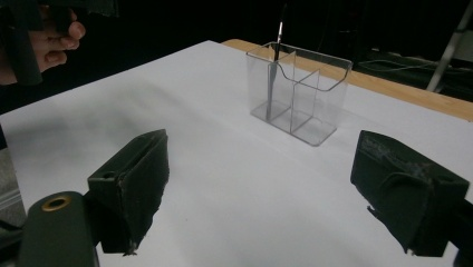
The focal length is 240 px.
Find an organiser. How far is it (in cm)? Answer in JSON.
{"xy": [298, 83], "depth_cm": 29.1}
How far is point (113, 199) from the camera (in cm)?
6.3
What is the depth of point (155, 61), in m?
0.600
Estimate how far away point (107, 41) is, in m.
0.870
